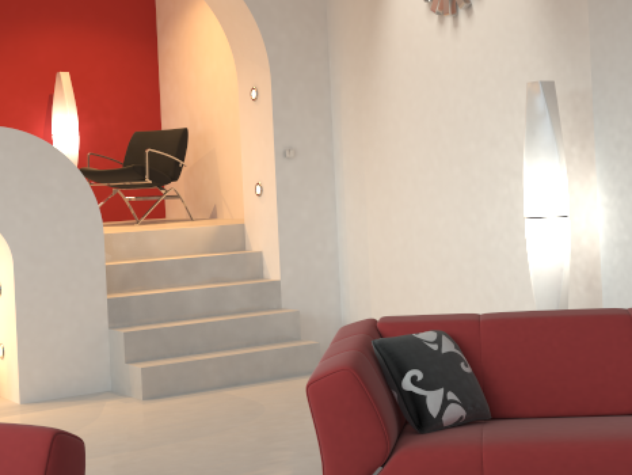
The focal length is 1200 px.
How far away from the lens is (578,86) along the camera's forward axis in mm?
6638

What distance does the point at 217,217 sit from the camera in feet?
34.5

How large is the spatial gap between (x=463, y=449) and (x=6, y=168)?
4.42 m

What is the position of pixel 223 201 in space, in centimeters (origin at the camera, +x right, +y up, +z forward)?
(-80, 31, 1043)

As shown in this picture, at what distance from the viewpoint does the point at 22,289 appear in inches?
302

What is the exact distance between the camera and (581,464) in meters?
4.01

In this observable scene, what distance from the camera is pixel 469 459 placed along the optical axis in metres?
4.07

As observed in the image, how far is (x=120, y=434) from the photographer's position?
657 centimetres

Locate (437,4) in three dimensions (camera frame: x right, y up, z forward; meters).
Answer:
(0.77, 1.48, 7.56)

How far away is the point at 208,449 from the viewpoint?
6.08 metres

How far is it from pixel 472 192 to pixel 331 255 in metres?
1.66

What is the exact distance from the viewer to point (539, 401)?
4637 millimetres

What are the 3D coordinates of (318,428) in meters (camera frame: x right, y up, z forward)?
(0.01, -0.65, 4.16)

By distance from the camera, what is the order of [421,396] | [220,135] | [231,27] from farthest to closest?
[220,135] → [231,27] → [421,396]

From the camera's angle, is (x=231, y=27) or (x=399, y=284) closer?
(x=399, y=284)

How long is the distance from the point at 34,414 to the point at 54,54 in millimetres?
4490

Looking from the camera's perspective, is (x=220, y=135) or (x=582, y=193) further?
(x=220, y=135)

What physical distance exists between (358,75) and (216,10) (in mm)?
1200

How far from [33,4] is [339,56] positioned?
3447 millimetres

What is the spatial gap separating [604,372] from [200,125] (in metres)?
6.64

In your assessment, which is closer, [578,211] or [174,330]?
[578,211]

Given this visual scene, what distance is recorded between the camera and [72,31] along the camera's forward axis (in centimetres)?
1093

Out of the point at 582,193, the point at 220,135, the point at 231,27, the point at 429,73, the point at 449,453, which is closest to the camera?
the point at 449,453
